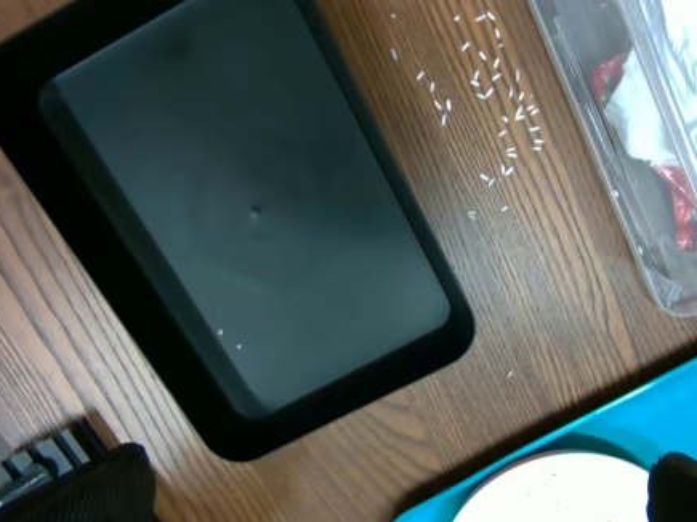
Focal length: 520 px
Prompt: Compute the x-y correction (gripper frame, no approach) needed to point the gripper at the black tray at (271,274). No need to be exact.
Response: Left 87 mm, then down 68 mm.

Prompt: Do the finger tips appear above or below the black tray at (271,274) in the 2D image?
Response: Below.

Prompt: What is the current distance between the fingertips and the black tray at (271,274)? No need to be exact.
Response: 262 mm.

